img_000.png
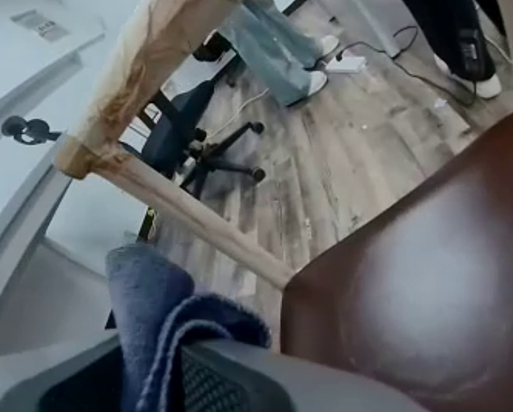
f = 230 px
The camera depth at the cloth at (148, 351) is 7 centimetres.
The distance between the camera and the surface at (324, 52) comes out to 137 centimetres.
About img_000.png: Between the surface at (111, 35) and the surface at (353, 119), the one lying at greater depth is the surface at (111, 35).
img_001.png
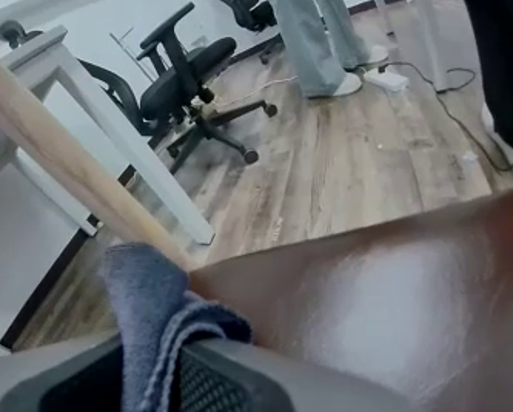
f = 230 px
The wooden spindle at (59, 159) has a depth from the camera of 9 centimetres.
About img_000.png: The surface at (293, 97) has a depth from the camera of 125 centimetres.
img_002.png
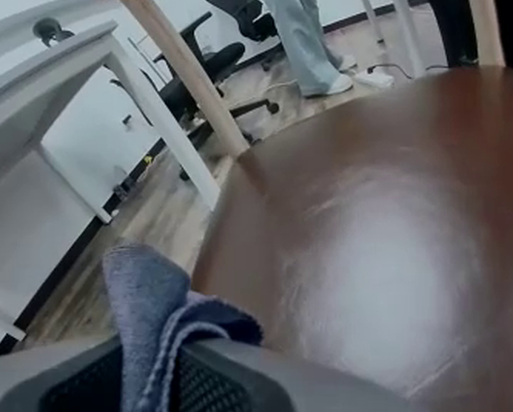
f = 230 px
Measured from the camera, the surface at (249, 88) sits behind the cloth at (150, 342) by 199 centimetres.
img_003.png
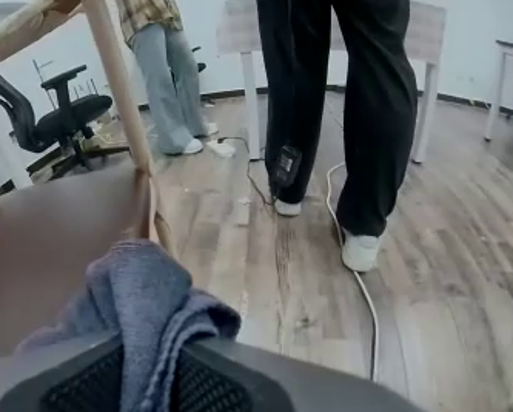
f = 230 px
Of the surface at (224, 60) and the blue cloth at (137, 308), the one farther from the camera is the surface at (224, 60).
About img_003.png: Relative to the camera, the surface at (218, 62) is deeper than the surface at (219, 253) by 192 centimetres.
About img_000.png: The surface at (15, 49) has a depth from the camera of 103 centimetres.
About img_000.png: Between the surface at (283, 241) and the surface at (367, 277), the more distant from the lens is the surface at (283, 241).
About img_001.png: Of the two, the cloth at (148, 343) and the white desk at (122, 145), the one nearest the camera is the cloth.
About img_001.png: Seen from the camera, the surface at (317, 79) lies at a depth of 108 centimetres.
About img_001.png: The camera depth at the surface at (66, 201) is 105 centimetres.
